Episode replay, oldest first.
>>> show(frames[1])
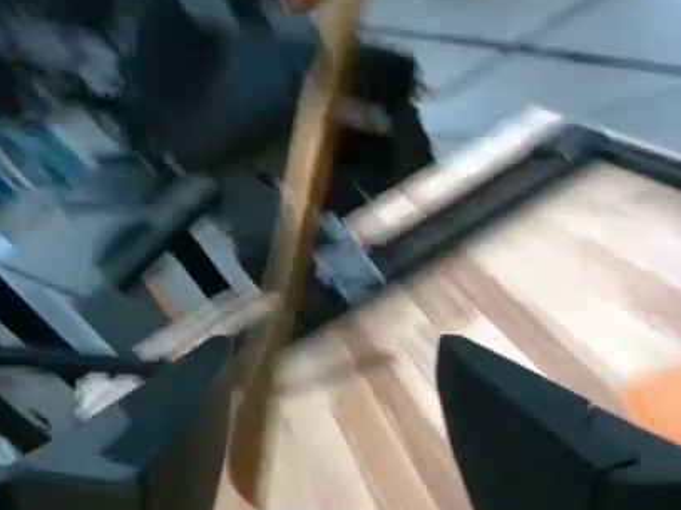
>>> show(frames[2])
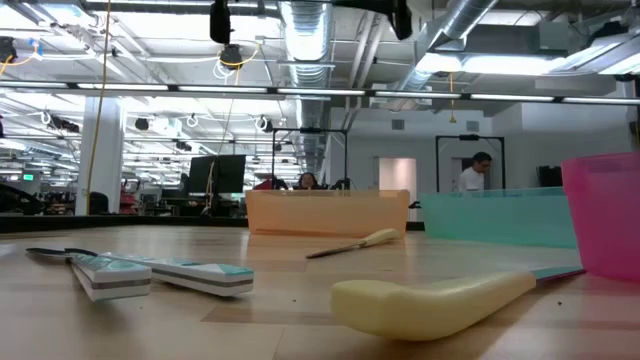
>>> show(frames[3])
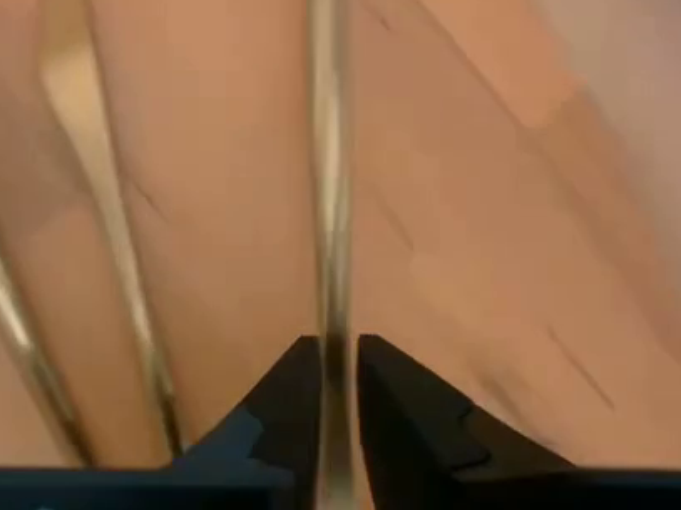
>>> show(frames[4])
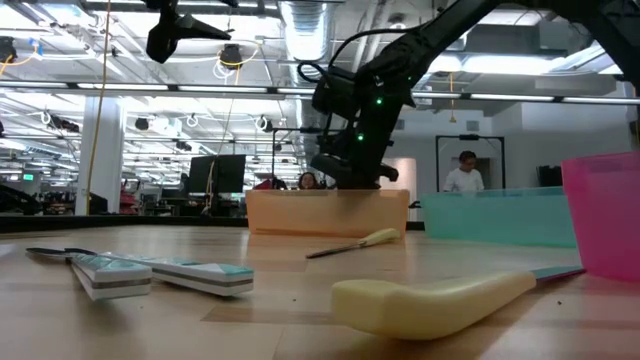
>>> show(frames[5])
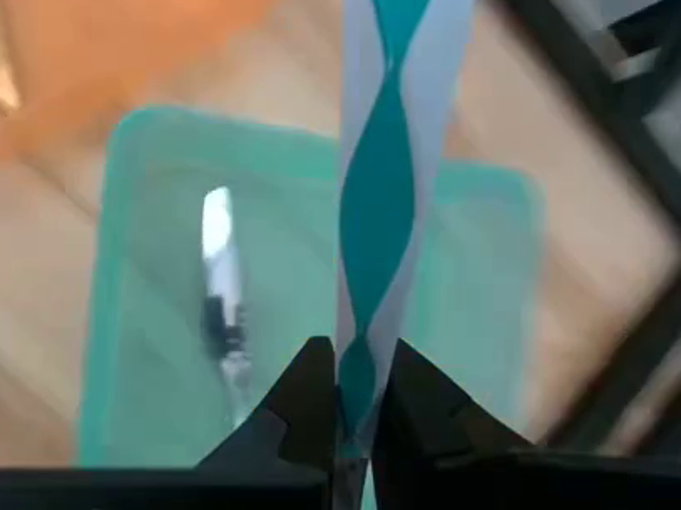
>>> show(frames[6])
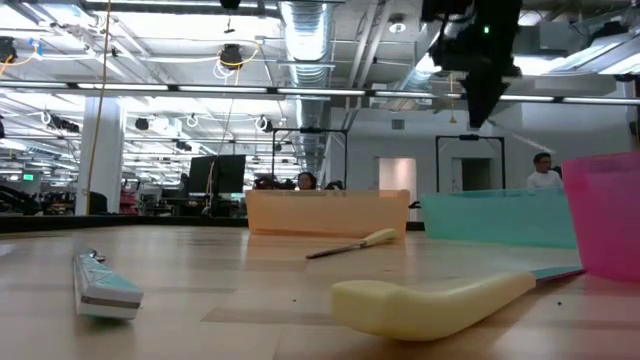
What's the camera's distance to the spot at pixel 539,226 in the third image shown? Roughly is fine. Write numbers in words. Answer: one hundred fifty-one millimetres
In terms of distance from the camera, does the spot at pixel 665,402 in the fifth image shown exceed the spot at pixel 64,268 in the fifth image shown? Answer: yep
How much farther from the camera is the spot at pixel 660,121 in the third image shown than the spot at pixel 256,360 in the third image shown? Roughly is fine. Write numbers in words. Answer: twenty-six millimetres
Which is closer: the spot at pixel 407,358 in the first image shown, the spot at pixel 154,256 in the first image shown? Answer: the spot at pixel 407,358 in the first image shown
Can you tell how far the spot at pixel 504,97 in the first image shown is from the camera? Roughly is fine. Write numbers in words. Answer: two thousand seven hundred twenty millimetres
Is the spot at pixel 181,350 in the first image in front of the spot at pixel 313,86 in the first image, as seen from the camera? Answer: nope
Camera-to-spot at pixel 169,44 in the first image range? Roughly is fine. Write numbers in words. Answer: one hundred seventy-four millimetres
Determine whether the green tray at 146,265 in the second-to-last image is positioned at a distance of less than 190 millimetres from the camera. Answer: nope
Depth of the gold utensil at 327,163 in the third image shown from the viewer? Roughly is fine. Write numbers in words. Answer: one hundred forty-three millimetres
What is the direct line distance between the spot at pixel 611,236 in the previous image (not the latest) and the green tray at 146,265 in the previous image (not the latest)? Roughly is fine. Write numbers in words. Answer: two hundred eighty-four millimetres
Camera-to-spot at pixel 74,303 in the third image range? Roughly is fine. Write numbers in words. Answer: one hundred twenty-eight millimetres
